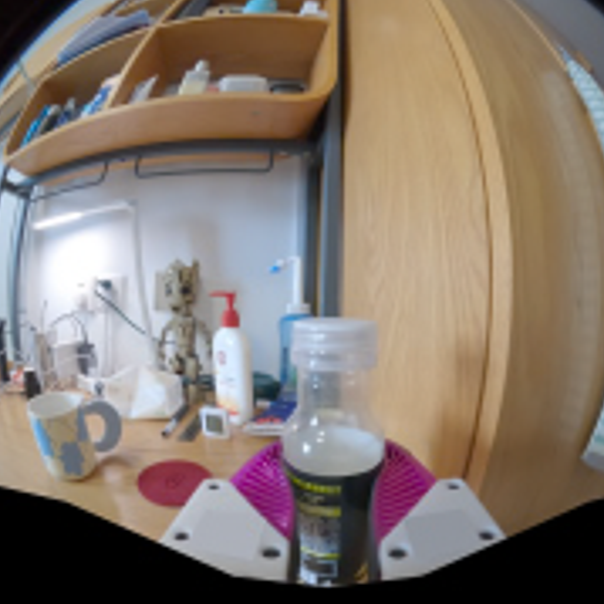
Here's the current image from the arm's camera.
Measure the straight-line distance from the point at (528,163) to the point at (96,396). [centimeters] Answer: 69.3
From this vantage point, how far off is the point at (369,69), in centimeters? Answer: 34.1
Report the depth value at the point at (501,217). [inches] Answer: 6.1
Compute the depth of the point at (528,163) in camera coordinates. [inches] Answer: 5.8
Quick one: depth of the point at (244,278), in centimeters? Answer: 66.4
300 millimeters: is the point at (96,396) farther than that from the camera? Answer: Yes
